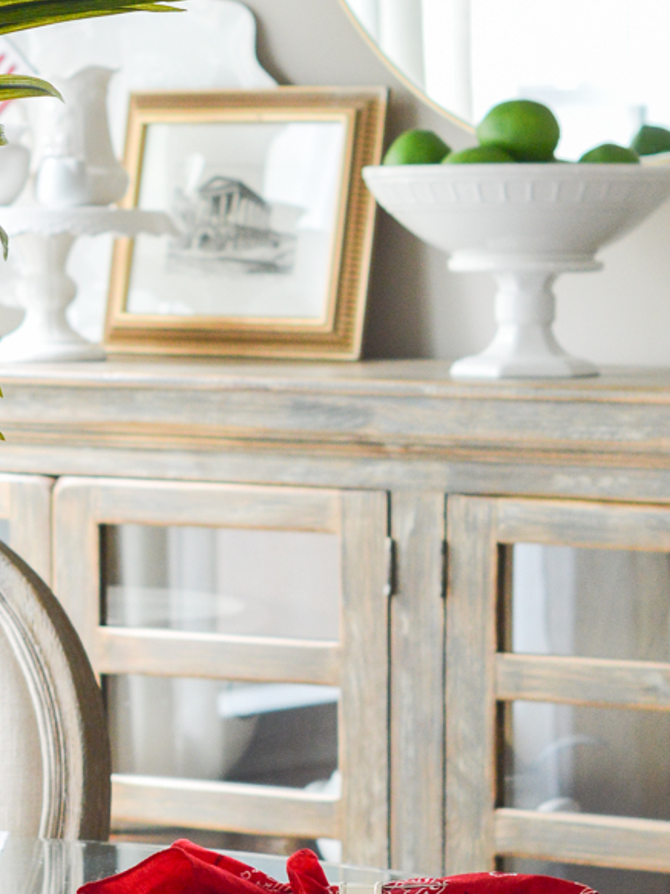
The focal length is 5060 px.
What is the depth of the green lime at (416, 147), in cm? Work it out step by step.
Endpoints: (382, 156), (451, 153)
Real size ≈ 7.9 cm
Size in pixels = √((451 − 382)² + (156 − 153)²) = 69 px
Depth = focal length × real size / size in pixels = 5060 × 7.9 / 69 = 579.3 cm
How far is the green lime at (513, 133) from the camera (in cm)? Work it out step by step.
Endpoints: (476, 130), (560, 130)
Real size ≈ 9.6 cm
Size in pixels = 560 − 476 = 84 px
Depth = focal length × real size / size in pixels = 5060 × 9.6 / 84 = 578.3 cm
